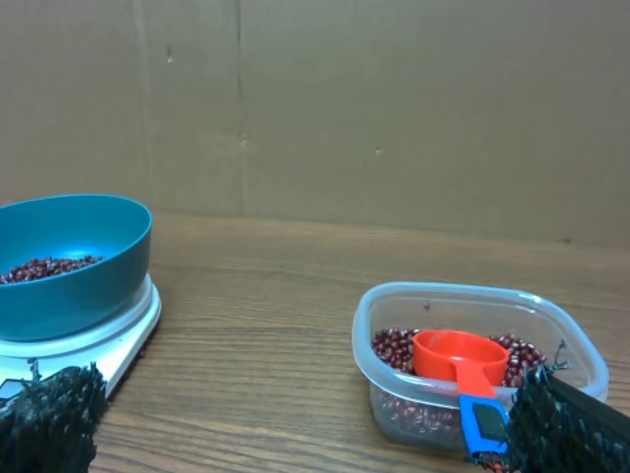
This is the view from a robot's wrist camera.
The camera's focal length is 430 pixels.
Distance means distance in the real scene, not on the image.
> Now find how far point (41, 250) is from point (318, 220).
360 mm
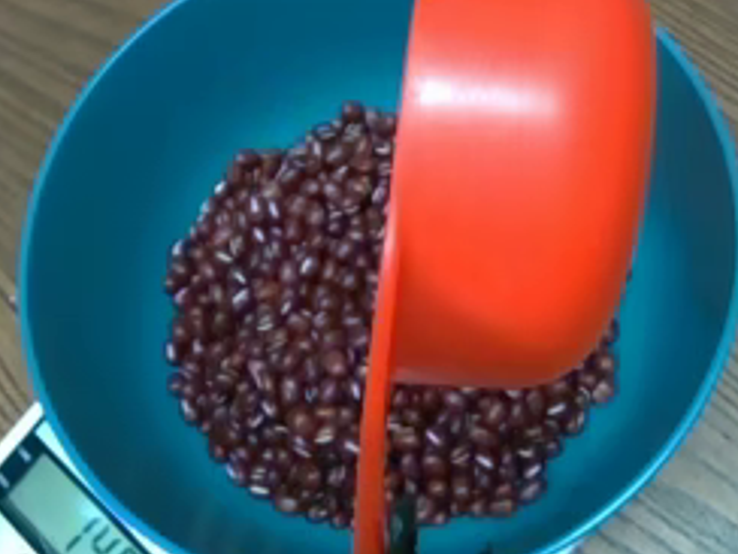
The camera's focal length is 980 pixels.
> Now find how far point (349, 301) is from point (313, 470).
46 mm
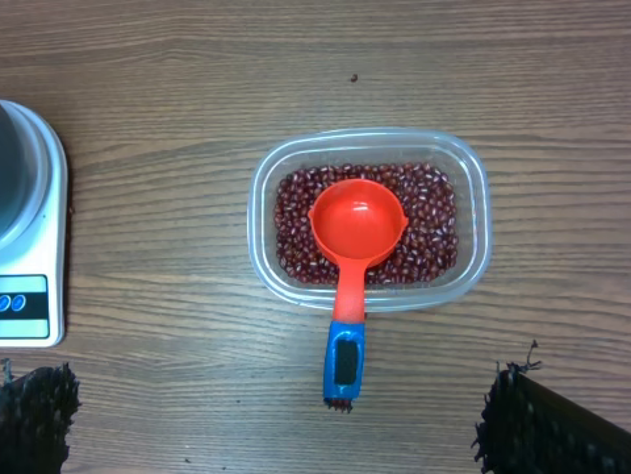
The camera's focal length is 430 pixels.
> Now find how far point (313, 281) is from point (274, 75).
192 mm
